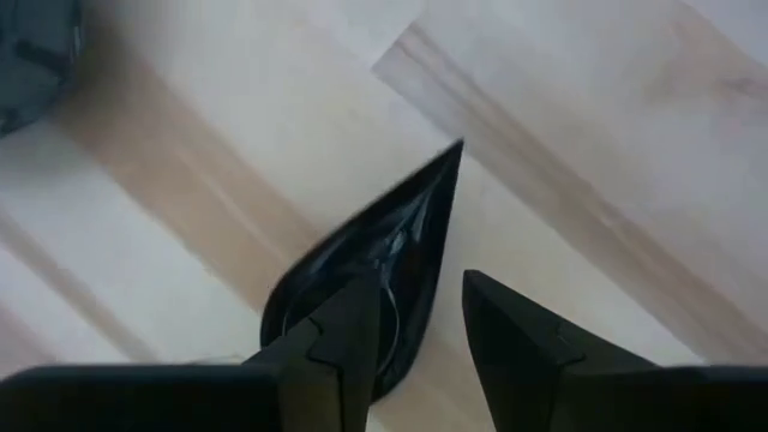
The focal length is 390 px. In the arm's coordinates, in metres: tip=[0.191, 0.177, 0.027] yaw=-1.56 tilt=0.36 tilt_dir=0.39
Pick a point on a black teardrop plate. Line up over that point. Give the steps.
Black teardrop plate: pixel (382, 247)
Spot straight below the gripper: (423, 276)
Gap right in the image ≈ -0.013 m
Gap up in the image ≈ 0.009 m
Image right, in the arm's axes = (cos(yaw), sin(yaw)) = (cos(-1.56), sin(-1.56)) = (0.011, -1.000)
Image up, in the arm's axes = (-sin(yaw), cos(yaw)) = (1.000, 0.011)
Move = gap right × image right + gap up × image up = -0.013 × (0.011, -1.000) + 0.009 × (1.000, 0.011) = (0.009, 0.013) m
New position = tip + move = (0.191, 0.177) + (0.009, 0.013) = (0.200, 0.190) m
Length of the move = √(0.009² + 0.013²) = 0.016 m
Already lined up (within 0.02 m)? 0.016 < 0.02, so yes
